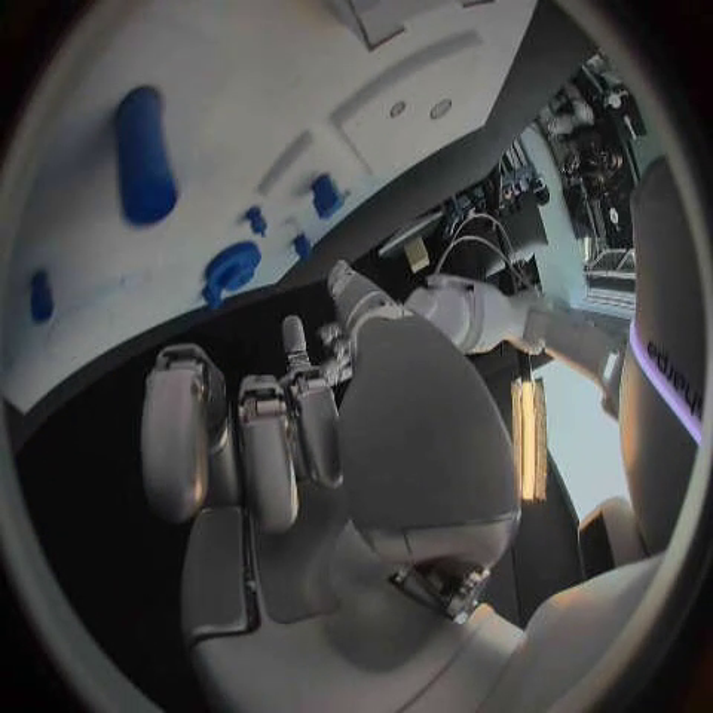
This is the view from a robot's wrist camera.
Report the depth value at the point at (241, 233). Write numbers in words. one hundred fifty-three millimetres
For the point at (228, 311) and the point at (404, 146), how much farther from the camera is the first? Write numbers in words. one hundred eighty-two millimetres
Please give distance of the point at (201, 183) from the point at (217, 269). Write numbers in words. eighty-eight millimetres
camera to the point at (361, 134) distance pls
Write numbers in words. one hundred thirteen millimetres
What's the distance to the point at (217, 269) from the camera position? Write numbers in words. one hundred fifty-six millimetres
What's the camera's distance to the point at (201, 183)? Write numbers in words. seventy-eight millimetres
